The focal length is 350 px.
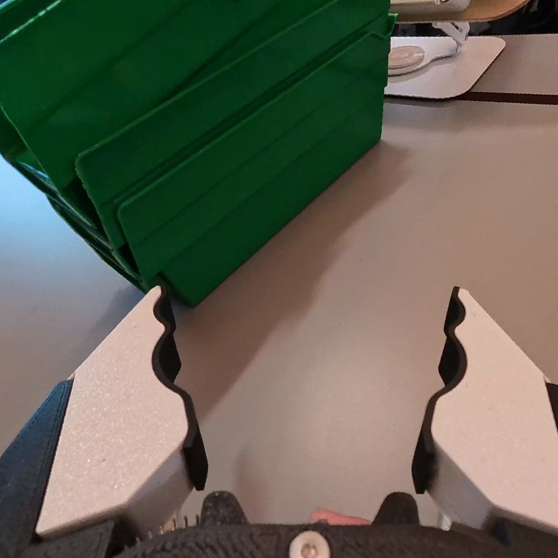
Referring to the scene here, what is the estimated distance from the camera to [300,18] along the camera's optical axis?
0.801ft

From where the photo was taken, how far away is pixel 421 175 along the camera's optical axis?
32.0cm

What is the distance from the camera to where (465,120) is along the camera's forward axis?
14.20 inches

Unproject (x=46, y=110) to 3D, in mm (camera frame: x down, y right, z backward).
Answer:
(-71, -98, -169)

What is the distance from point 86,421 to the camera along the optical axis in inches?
2.95

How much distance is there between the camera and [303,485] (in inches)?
6.81

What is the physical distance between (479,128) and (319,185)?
17.5 cm

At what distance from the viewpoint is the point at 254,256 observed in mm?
305

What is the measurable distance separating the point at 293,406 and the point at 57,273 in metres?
0.283

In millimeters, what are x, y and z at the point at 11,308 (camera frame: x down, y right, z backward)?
(31, -242, -343)

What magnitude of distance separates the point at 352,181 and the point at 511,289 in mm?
179

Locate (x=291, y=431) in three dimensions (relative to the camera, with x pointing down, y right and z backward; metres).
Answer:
(0.090, 0.009, -0.194)

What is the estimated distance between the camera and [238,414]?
8.31 inches

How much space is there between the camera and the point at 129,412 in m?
0.076

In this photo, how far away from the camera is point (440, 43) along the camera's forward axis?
483 mm
